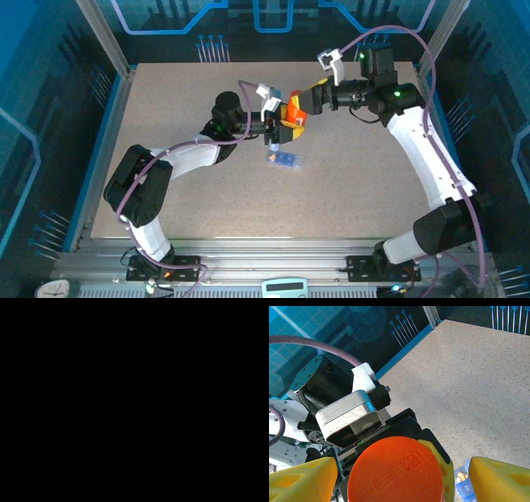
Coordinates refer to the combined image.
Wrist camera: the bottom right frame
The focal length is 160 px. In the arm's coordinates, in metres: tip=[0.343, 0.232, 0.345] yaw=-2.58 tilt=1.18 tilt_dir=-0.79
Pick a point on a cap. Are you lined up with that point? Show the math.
Cap: pixel (396, 473)
Where the gripper would land if lowered straight down: (402, 465)
Offset right in the picture ≈ 0.004 m
Offset up in the picture ≈ -0.009 m
Picture right, in the arm's axes = (cos(yaw), sin(yaw)) = (cos(-2.58), sin(-2.58)) = (-0.846, -0.533)
Picture up, in the arm's axes = (-sin(yaw), cos(yaw)) = (0.533, -0.846)
Move = offset right * picture right + offset up * picture up = 0.004 * (-0.846, -0.533) + (-0.009) * (0.533, -0.846) = (-0.008, 0.005) m
New position = tip + move = (0.343, 0.232) + (-0.008, 0.005) = (0.335, 0.237) m
Distance to move = sqrt((-0.008)^2 + 0.005^2) = 0.009 m
Lined up (within 0.02 m)? 0.009 < 0.02, so yes
